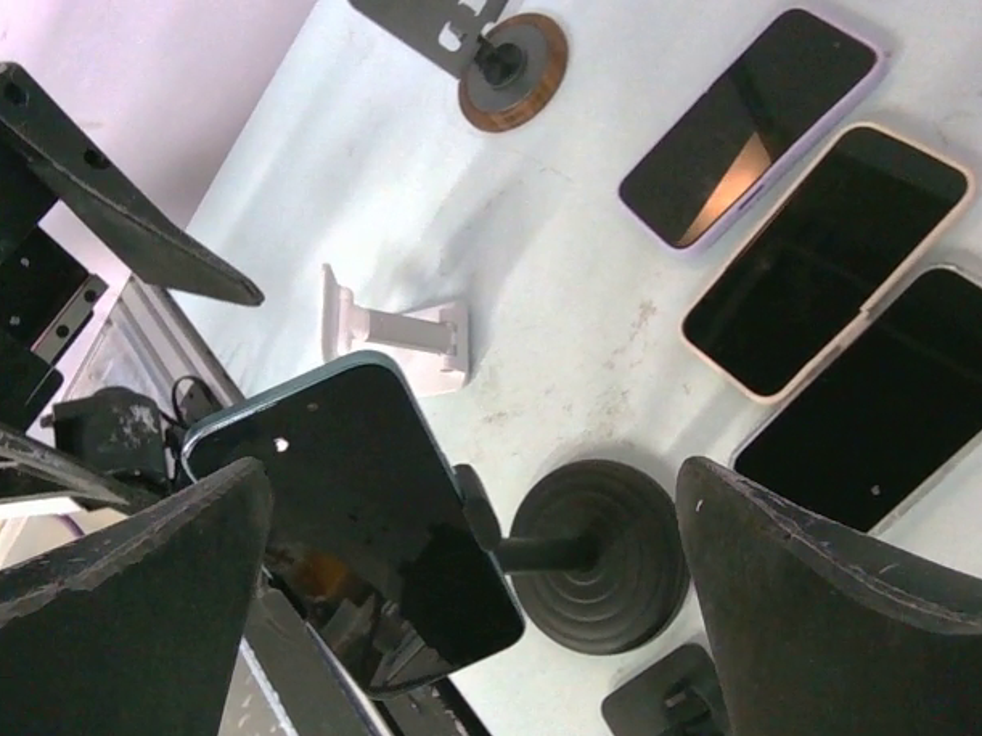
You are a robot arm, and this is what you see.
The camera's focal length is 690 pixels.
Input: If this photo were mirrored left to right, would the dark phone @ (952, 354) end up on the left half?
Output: yes
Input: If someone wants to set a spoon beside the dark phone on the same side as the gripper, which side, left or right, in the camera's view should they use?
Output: left
